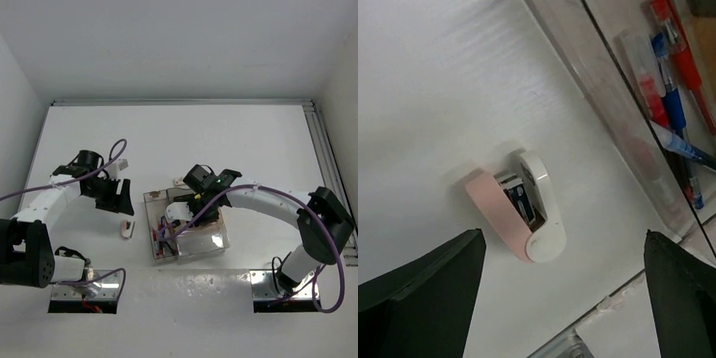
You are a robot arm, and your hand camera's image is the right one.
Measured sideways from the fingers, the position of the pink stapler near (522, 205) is 2.3 centimetres to the left.
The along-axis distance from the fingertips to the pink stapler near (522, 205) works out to 4.7 centimetres.
